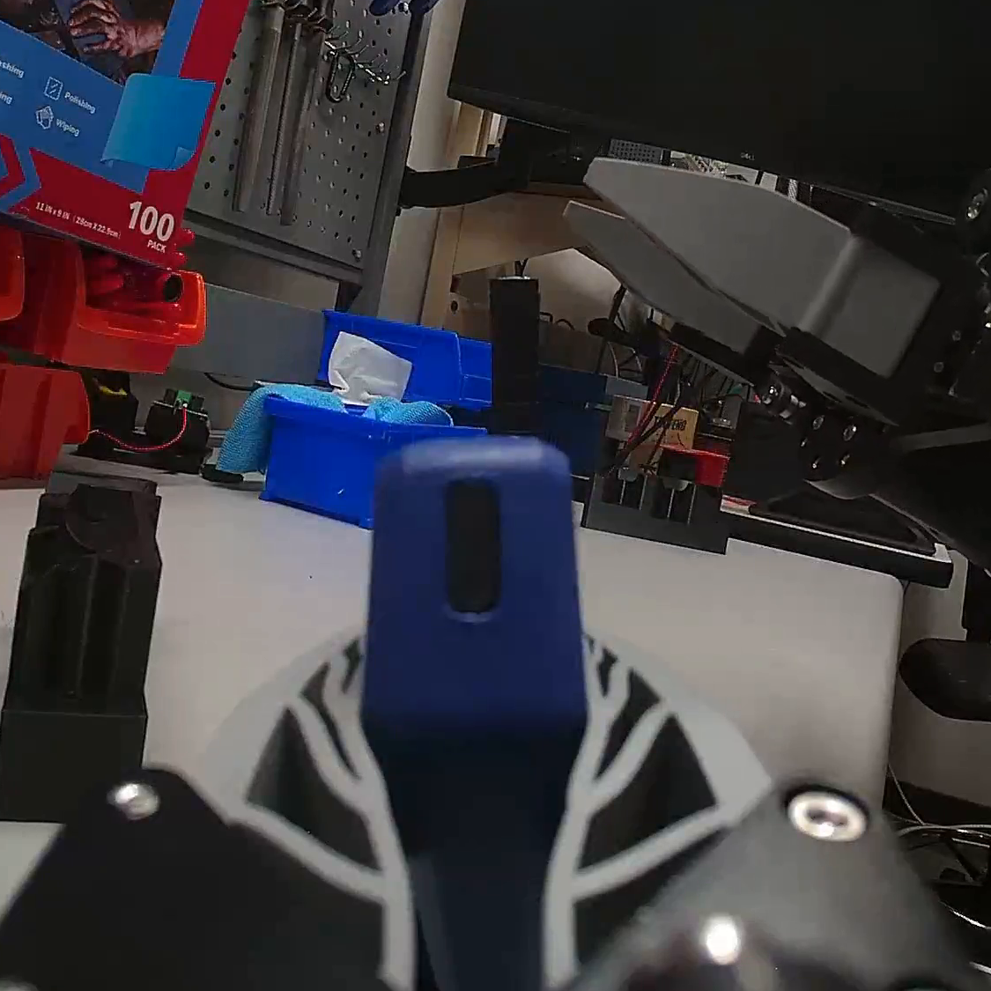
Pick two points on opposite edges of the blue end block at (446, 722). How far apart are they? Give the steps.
Actual size ≈ 2.3 cm
Edge pixels: (363, 722), (585, 722)
Apparent size = 585 - 363 = 222 px
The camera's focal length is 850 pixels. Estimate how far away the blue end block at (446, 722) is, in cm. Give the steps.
Depth = focal length * actual size / apparent size = 850 * 2.3 / 222 = 8.8 cm
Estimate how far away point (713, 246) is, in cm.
19.0
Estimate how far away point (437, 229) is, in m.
1.344
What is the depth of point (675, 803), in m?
0.085
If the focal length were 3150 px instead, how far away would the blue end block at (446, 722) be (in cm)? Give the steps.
Depth = focal length * actual size / apparent size = 3150 * 2.3 / 222 = 32.6 cm
